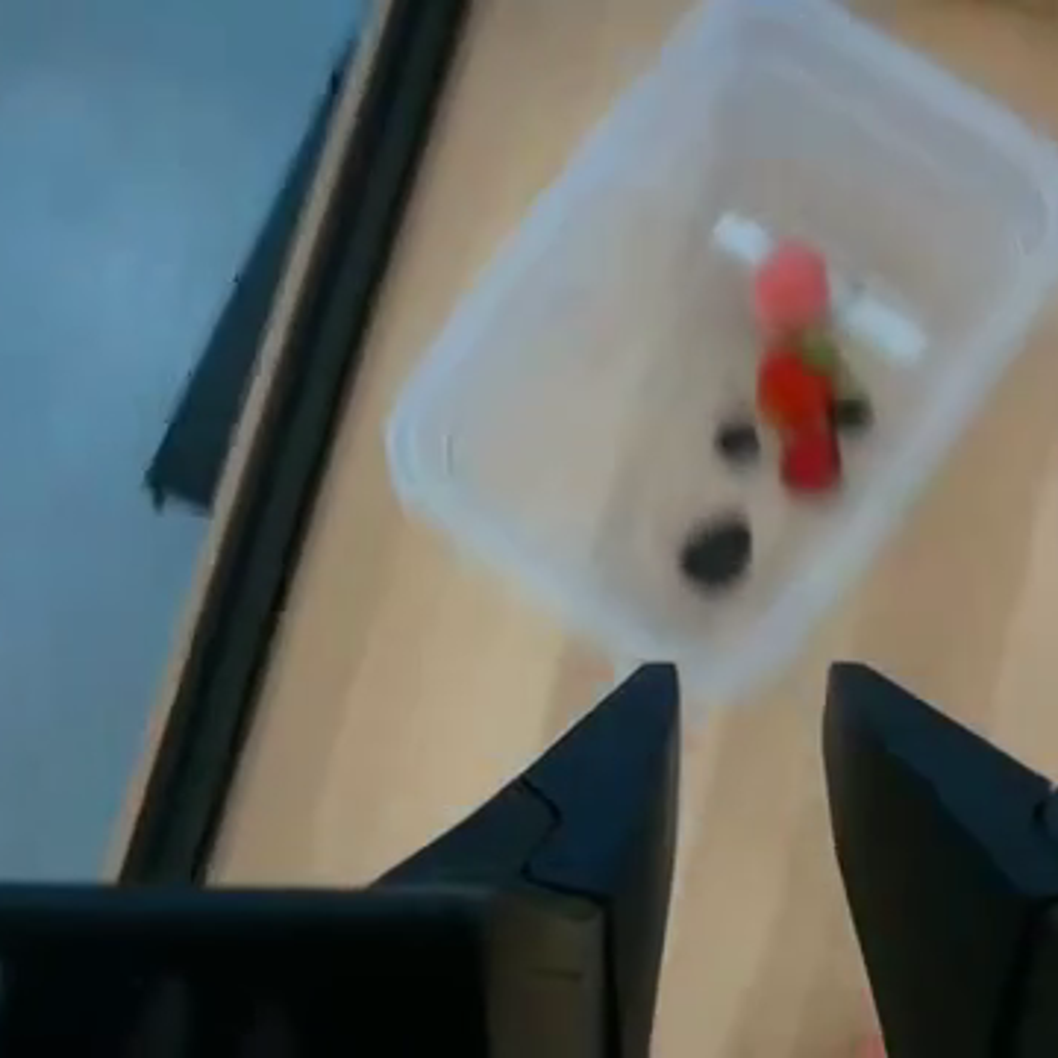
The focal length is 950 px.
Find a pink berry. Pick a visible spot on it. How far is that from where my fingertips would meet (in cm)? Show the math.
Where the fingertips would meet: pixel (757, 703), depth ≈ 11.0 cm
Pink berry: pixel (789, 280), depth ≈ 30.9 cm
Ahead = object depth - fingertip depth = 30.9 - 11.0 = 19.9 cm
Right of the fingertips ≈ 2.9 cm
Down from the fingertips ≈ -10.2 cm
Total distance = √(ahead² + right² + down²) = √(19.9² + 2.9² + (-10.2)²) = 22.5 cm
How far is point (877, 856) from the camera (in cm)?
8.5
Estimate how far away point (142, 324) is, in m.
1.244
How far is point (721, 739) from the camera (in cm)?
31.8
